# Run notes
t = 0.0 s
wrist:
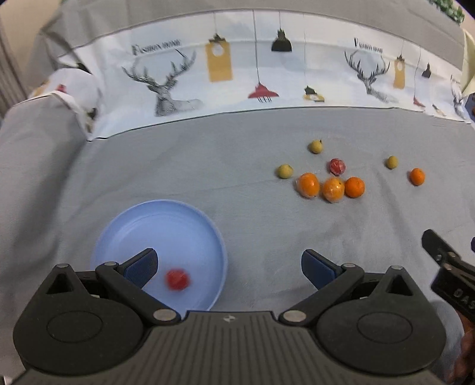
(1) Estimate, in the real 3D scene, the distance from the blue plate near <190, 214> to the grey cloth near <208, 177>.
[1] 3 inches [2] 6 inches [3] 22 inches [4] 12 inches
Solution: 1
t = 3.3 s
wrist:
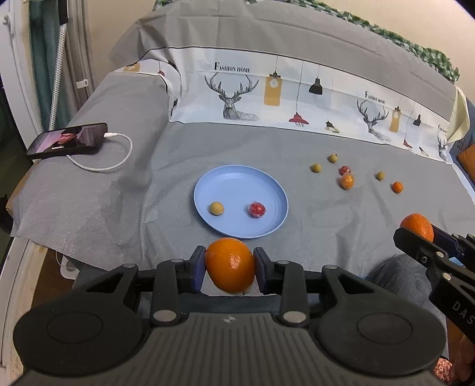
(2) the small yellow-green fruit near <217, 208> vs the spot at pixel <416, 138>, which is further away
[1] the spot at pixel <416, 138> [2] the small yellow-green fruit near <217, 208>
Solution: 1
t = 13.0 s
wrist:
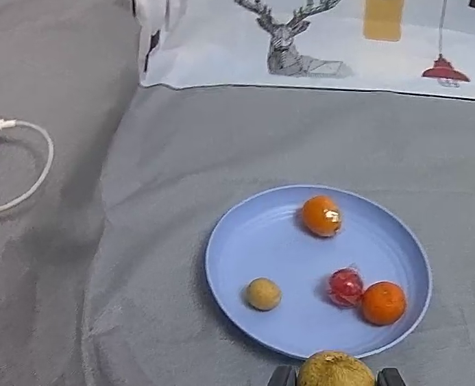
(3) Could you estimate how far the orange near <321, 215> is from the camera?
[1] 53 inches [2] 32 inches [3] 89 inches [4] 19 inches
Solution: 4
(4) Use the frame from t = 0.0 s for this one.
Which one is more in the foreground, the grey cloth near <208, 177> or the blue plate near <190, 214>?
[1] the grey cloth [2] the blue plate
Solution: 2
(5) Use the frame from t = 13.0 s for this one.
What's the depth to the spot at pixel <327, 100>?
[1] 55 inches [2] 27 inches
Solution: 2
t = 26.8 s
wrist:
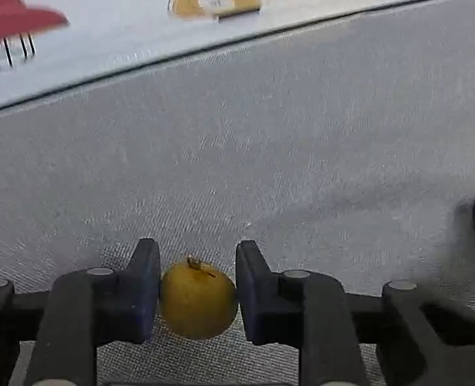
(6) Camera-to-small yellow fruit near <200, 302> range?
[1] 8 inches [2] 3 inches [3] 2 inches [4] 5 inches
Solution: 4
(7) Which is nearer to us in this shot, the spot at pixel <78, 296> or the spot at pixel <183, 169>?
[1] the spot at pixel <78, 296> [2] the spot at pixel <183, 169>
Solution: 1
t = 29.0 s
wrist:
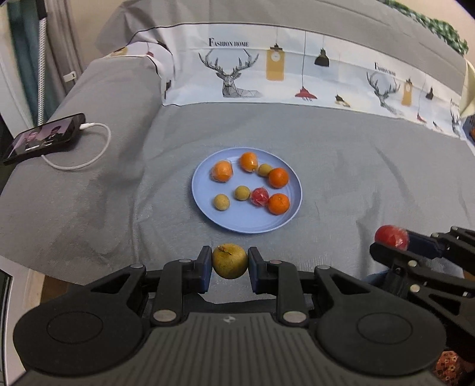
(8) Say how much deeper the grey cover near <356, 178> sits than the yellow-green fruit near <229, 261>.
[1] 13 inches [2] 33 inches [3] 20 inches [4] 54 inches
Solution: 1
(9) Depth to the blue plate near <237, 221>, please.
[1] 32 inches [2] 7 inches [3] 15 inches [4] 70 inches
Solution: 3
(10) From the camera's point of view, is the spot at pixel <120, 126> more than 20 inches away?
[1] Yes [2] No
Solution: 2
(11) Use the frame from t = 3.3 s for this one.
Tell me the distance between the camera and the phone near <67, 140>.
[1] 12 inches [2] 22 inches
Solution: 1
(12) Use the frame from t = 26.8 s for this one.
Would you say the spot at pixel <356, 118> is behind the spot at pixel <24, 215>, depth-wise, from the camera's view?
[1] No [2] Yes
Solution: 2
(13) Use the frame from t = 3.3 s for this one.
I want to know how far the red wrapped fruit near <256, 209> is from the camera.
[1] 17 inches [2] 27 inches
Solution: 1
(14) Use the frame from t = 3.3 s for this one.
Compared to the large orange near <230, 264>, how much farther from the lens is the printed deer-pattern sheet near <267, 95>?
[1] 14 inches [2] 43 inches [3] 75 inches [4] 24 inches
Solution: 4
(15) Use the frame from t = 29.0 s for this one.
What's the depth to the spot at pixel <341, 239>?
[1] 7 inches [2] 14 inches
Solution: 2
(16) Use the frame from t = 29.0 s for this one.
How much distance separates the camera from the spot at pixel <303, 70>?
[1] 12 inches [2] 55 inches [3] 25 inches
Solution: 3
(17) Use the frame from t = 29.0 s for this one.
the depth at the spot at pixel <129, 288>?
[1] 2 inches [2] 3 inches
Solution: 2
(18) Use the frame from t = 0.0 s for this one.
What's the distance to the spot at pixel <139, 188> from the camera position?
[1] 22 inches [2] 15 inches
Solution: 2
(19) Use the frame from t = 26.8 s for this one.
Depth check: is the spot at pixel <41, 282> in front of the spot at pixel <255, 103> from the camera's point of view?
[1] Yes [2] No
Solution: 1
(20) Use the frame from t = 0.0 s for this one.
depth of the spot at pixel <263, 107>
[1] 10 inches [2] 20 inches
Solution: 2
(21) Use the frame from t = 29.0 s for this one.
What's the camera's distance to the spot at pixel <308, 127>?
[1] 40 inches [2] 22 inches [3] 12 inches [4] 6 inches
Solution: 2
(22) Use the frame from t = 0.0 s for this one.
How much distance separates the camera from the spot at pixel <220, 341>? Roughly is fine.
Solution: 2 inches
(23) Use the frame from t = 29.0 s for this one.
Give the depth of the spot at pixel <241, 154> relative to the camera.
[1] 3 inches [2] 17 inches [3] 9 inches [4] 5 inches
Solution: 2
